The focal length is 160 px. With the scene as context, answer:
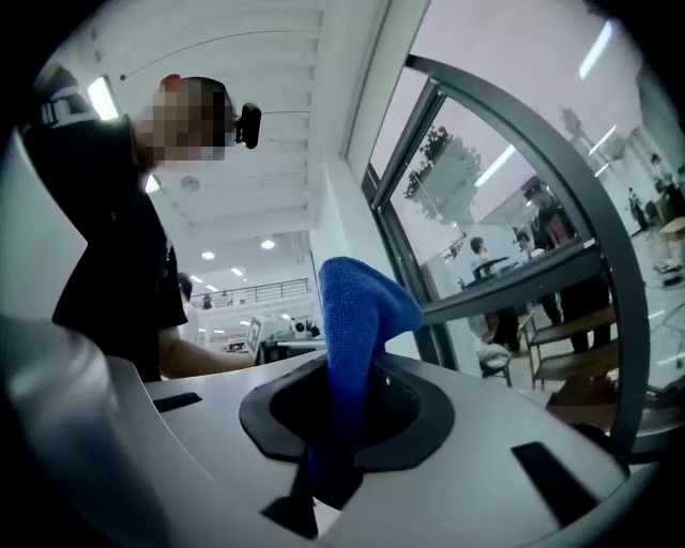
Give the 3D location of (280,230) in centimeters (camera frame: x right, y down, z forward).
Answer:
(-101.3, -62.2, 225.2)

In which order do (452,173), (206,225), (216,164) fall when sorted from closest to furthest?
(452,173) < (216,164) < (206,225)

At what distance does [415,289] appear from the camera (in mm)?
928

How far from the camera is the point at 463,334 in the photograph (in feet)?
3.13

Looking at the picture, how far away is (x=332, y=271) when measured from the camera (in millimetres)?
99

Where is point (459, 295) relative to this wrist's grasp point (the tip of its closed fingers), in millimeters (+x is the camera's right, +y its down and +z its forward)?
(483, 48, 509)

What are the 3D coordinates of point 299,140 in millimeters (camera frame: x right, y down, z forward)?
(-529, -1395, 1389)

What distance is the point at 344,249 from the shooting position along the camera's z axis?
1.13m

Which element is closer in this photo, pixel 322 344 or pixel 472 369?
pixel 322 344

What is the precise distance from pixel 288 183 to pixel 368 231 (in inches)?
57.81

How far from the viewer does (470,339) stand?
958mm

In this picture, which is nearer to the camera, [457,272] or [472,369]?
[457,272]

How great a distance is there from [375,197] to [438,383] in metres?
1.19

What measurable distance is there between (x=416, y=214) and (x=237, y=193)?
2085mm

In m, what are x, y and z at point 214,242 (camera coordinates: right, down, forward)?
(-1.955, -0.438, 1.929)

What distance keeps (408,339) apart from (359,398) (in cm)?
90.6

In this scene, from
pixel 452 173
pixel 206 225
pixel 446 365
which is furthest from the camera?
pixel 206 225

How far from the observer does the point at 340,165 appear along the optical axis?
4.377 ft

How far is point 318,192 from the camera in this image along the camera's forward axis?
1767 millimetres

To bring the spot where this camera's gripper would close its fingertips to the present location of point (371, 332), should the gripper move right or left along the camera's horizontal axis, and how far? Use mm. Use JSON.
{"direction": "right", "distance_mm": 20}

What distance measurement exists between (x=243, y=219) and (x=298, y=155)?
124.6 cm

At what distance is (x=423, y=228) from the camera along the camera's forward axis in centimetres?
83.2

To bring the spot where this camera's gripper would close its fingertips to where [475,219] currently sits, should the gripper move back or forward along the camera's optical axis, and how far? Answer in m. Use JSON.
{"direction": "forward", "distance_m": 0.431}

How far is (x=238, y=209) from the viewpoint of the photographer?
75.19 inches

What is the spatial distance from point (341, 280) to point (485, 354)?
1.69m

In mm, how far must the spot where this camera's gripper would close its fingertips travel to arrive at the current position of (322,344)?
102

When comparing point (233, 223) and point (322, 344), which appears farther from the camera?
point (233, 223)
